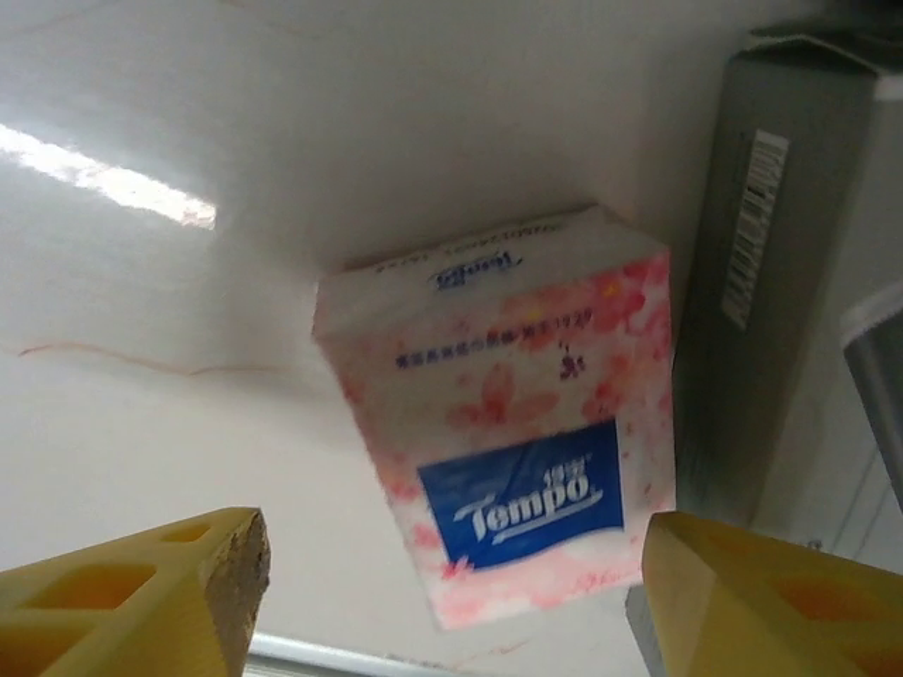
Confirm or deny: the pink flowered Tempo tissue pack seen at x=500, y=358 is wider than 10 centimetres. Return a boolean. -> False
